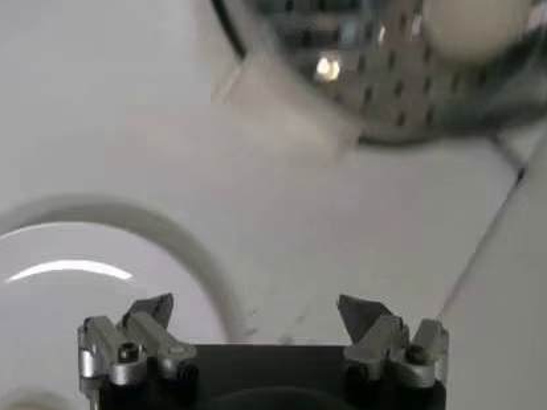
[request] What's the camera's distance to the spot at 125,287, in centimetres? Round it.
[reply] 44 centimetres
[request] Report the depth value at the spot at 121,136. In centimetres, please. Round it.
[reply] 44 centimetres
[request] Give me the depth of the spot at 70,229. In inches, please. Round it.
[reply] 16 inches
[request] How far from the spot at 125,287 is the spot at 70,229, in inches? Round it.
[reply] 3 inches
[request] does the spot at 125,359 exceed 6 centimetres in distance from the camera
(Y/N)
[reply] Y
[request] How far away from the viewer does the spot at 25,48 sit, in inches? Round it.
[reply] 16 inches
